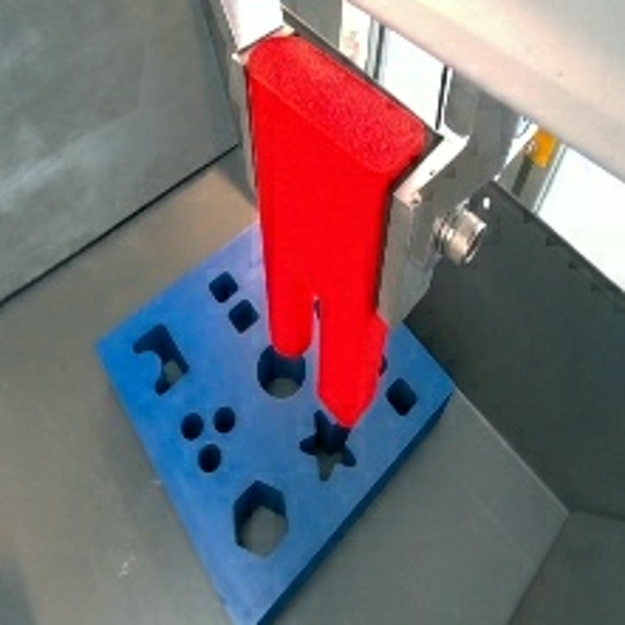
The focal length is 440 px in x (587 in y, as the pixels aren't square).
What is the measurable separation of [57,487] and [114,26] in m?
0.39

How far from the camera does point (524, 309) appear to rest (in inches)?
14.66

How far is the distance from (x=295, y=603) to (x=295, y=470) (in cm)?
8.1

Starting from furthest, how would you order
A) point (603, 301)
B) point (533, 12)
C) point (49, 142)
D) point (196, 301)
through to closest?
point (49, 142)
point (196, 301)
point (603, 301)
point (533, 12)

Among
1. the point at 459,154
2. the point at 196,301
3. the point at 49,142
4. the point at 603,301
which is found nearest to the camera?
the point at 459,154

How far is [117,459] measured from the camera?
0.40 meters

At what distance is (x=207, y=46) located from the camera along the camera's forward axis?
56.5cm

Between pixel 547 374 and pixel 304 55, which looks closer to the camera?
pixel 304 55

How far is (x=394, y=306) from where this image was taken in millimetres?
129

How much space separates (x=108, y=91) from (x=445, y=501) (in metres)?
0.49

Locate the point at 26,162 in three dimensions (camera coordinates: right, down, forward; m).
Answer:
(-0.308, -0.121, 0.470)

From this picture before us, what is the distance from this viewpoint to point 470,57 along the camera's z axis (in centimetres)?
7.3

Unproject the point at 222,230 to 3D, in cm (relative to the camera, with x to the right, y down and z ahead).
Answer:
(-10.7, -7.3, 52.4)

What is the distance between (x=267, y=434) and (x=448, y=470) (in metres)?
0.17

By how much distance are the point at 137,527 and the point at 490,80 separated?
1.265 ft

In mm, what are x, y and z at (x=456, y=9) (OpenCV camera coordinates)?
(23, -37, 71)

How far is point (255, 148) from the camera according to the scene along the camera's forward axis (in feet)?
0.47

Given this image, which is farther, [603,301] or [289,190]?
[603,301]

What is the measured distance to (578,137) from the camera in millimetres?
66

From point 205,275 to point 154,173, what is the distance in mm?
170

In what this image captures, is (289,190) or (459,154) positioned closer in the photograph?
(459,154)

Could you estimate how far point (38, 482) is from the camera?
0.39m

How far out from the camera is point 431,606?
35.3 centimetres
